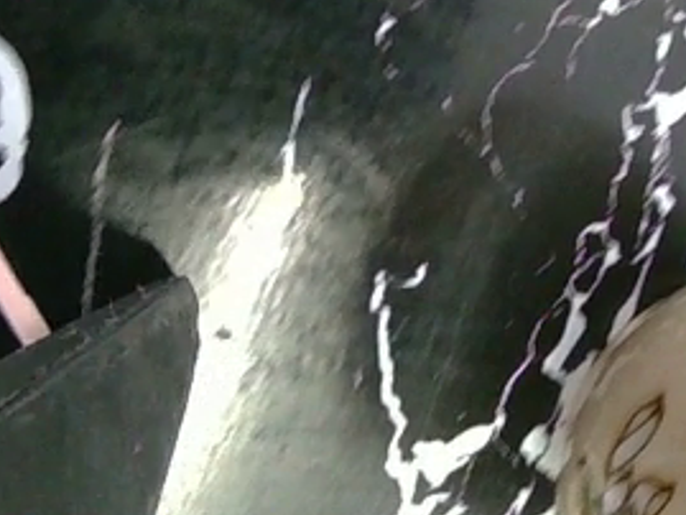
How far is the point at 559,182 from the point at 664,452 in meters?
0.054

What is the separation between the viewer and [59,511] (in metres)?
0.113

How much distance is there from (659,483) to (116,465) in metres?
0.088

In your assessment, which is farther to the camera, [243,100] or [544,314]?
[544,314]

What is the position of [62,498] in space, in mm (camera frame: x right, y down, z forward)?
(-30, 26, 113)

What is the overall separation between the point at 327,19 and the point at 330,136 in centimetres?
1.9

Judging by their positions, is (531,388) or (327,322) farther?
(531,388)

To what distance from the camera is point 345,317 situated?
0.175 meters

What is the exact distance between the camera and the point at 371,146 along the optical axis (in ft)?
0.536

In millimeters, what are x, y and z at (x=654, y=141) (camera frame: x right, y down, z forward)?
(64, -24, 196)

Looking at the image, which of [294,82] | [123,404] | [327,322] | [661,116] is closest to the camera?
[123,404]

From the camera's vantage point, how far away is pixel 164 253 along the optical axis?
0.502ft

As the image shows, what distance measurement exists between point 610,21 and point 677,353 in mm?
62

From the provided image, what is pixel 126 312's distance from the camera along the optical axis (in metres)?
0.133

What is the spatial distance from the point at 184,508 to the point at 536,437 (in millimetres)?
78

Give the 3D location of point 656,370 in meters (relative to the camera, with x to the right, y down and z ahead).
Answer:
(0.057, 0.021, 0.178)

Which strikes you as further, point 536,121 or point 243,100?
point 536,121

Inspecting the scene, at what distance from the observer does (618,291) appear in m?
0.209

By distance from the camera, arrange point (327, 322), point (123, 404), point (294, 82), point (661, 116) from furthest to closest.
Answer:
1. point (661, 116)
2. point (327, 322)
3. point (294, 82)
4. point (123, 404)

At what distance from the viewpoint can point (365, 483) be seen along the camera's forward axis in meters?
0.193

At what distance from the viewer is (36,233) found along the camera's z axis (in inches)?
5.61

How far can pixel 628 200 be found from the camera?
0.199 m
